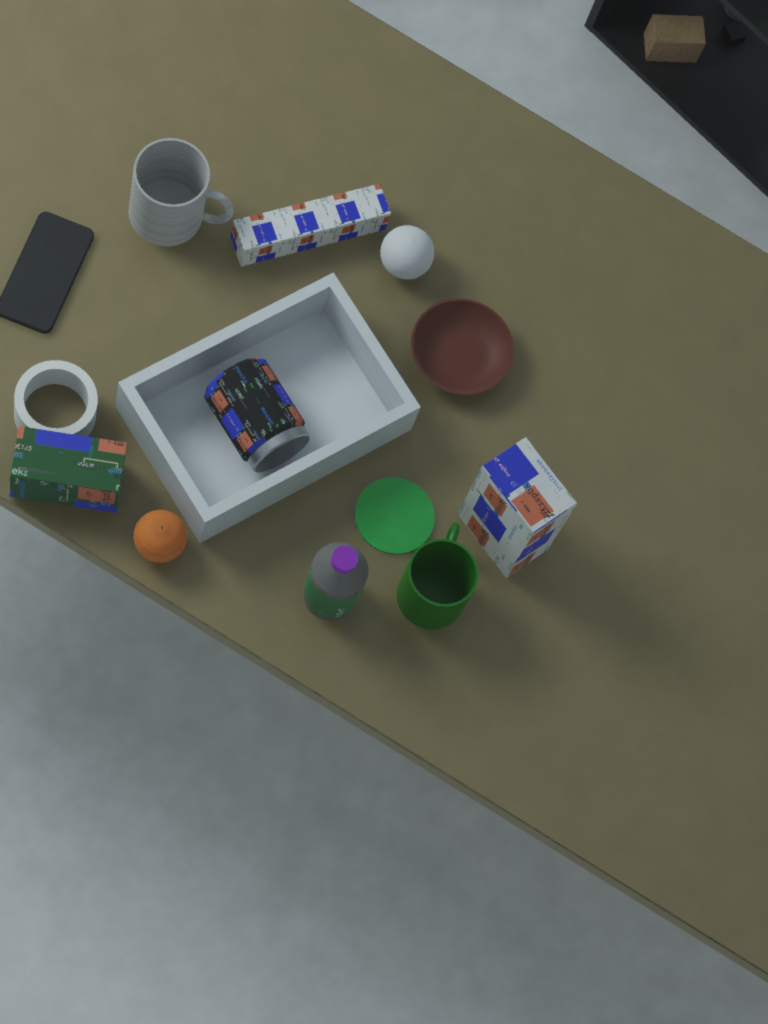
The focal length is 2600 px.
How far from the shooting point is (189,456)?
3.115m

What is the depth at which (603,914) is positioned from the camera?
12.171 feet

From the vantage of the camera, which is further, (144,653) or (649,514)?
(144,653)

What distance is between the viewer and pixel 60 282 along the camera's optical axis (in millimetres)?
3161

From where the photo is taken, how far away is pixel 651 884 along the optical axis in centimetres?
302.3

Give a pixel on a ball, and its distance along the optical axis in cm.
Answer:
(407, 252), 318.1 cm

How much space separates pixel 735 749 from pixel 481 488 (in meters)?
0.440

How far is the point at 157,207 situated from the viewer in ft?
10.208

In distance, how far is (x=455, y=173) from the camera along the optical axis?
329.9 cm

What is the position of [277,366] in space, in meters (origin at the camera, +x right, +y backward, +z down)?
(-0.130, -3.171, -0.178)

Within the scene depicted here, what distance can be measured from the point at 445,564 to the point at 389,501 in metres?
0.105

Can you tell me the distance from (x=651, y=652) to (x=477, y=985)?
75.0cm

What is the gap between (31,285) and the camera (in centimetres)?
315.4

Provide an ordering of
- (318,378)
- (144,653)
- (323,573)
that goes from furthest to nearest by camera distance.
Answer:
(144,653) → (318,378) → (323,573)

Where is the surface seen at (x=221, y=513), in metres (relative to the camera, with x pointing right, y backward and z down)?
(-0.189, -3.020, 0.002)

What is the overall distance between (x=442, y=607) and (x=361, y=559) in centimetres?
11.0

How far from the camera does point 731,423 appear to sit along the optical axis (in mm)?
3237

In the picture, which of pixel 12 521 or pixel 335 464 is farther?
pixel 12 521
